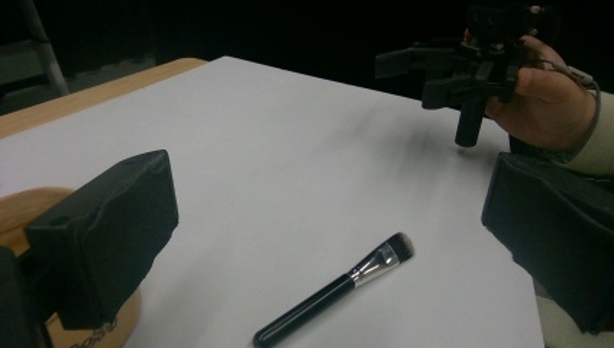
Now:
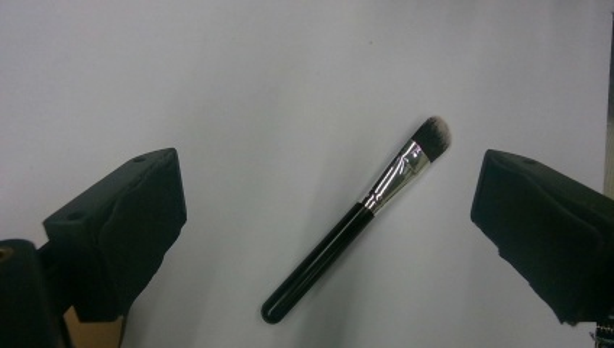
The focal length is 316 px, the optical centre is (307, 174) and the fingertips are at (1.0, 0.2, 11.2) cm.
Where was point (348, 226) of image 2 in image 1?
[335, 287]
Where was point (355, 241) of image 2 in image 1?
[339, 303]
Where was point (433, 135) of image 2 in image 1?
[401, 243]
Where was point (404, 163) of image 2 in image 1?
[381, 255]
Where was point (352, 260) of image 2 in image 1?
[337, 317]
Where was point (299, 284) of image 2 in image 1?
[290, 321]
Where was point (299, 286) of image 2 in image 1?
[290, 323]
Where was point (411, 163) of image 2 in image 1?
[386, 257]
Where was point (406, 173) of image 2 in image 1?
[382, 263]
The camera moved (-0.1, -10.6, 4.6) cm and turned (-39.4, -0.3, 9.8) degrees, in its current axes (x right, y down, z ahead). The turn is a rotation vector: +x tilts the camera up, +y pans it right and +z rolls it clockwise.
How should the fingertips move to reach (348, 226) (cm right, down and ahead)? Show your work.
In image 1: (335, 287)
Lens distortion: small
With the camera's turn undone = (335, 287) rotated by (39.4, 0.3, -9.8) degrees = (336, 55)
Parallax in y = 55 − 226 = -171 px
Pixels from centre = 55 − 174 = -119 px
Depth = (focal length × move down − pixels from centre × move ahead) / parallax = (316 × (-10.6) − (-119) × 4.6) / (-171) = (-3349.6 − (-547.4)) / (-171) = -2802.2 / (-171) = 16.4 cm
Right of the camera = (x − centre x) × depth / focal length = (348 − 307) × 16.4 / 316 = 2.1 cm
Down from the camera = (y − centre y) × depth / focal length = (226 − 174) × 16.4 / 316 = 2.7 cm
Offset = (right, down, depth) − fingertips = (2.1, 2.7, 16.4) − (1.0, 0.2, 11.2) = (1.1, 2.5, 5.2) cm
Would the fingertips close on that exact spot? no
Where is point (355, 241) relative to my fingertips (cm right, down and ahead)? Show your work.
In image 1: (339, 303)
Lens distortion: small
With the camera's turn undone = (339, 303) rotated by (39.4, 0.3, -9.8) degrees = (342, 70)
Parallax in y = 70 − 241 = -171 px
Pixels from centre = 70 − 174 = -104 px
Depth = (focal length × move down − pixels from centre × move ahead) / parallax = (316 × (-10.6) − (-104) × 4.6) / (-171) = (-3349.6 − (-478.4)) / (-171) = -2871.2 / (-171) = 16.8 cm
Right of the camera = (x − centre x) × depth / focal length = (355 − 307) × 16.8 / 316 = 2.6 cm
Down from the camera = (y − centre y) × depth / focal length = (241 − 174) × 16.8 / 316 = 3.6 cm
Offset = (right, down, depth) − fingertips = (2.6, 3.6, 16.8) − (1.0, 0.2, 11.2) = (1.6, 3.4, 5.6) cm
Would the fingertips close on that exact spot? no
